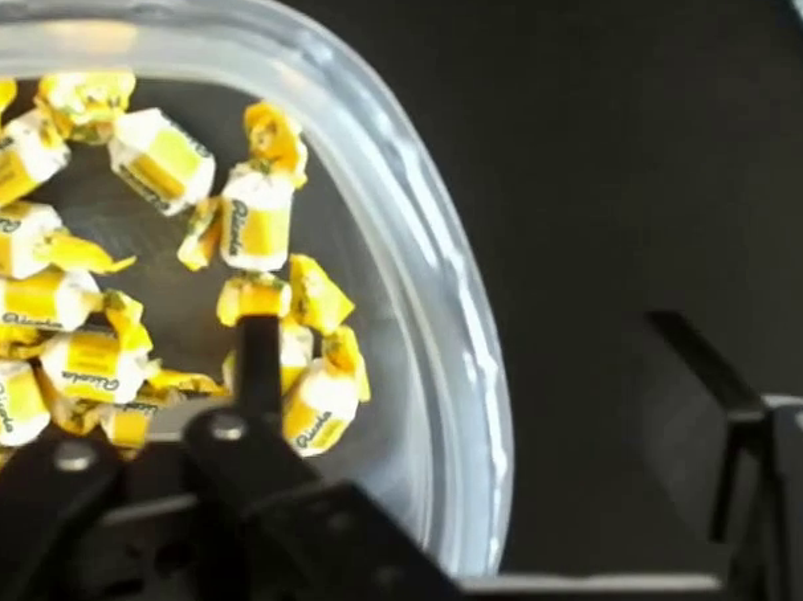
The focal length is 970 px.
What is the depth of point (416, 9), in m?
0.195
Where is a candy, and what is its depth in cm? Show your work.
Position in the image: (160, 162)
Opposite edges: (113, 122), (205, 198)
Span in the image = sqrt((205 - 113)**2 + (198 - 122)**2) = 119 px
Real span ~ 2.5 cm
Distance from the camera = focal length * real span / span in the image = 970 * 2.5 / 119 = 20.4 cm
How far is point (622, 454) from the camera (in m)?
0.246
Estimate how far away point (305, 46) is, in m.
0.152
